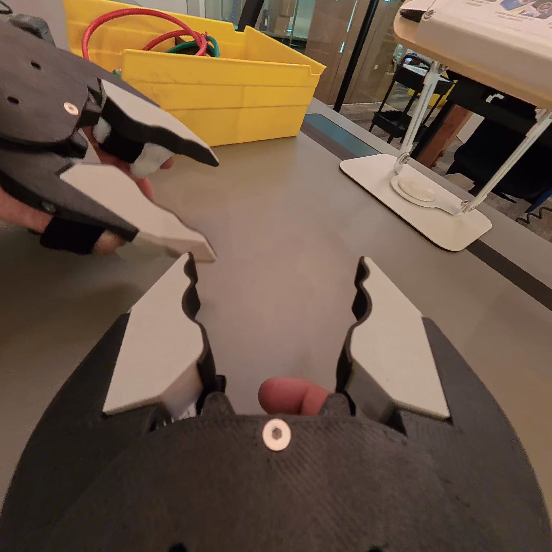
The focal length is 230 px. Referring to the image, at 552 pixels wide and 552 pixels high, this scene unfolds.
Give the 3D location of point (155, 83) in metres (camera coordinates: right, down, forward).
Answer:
(-0.126, -0.201, 0.242)

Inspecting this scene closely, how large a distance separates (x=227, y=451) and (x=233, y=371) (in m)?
0.122

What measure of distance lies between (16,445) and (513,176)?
210.0cm

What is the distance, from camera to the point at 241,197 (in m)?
0.284

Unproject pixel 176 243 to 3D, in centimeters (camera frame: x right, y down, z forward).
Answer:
(-6.3, -2.0, 14.7)

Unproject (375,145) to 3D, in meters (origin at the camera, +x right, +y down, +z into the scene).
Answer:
(0.207, -0.270, 0.481)

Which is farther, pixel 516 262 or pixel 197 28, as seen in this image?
pixel 197 28

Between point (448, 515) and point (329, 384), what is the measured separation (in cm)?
13.7

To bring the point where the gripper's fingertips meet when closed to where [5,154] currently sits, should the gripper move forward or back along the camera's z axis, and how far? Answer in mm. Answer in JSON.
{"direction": "back", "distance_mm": 52}

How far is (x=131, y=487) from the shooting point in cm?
4.2

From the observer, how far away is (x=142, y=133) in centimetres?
16.4

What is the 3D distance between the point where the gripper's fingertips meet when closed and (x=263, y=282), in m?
0.066

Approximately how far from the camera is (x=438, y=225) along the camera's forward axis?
331mm

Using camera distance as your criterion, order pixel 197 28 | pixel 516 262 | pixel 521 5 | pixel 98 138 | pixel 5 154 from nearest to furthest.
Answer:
1. pixel 5 154
2. pixel 98 138
3. pixel 521 5
4. pixel 516 262
5. pixel 197 28

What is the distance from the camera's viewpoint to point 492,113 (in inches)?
44.20

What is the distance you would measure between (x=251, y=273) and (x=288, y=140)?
12.18 inches

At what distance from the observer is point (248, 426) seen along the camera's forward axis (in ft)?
0.167

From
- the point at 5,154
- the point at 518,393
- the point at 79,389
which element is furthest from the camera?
the point at 518,393

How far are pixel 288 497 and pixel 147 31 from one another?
54.9 cm

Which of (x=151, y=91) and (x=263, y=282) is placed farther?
(x=151, y=91)

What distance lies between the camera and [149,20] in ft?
1.134

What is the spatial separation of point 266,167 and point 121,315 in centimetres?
31.2

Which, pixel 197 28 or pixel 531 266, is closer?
pixel 531 266

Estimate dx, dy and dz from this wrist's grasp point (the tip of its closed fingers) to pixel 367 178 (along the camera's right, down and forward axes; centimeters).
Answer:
(14.8, -14.4, 22.4)

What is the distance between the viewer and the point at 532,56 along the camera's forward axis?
0.673 feet

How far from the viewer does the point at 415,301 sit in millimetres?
239

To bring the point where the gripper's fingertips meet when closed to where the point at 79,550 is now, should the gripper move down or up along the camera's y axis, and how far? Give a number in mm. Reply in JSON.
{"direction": "down", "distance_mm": 58}
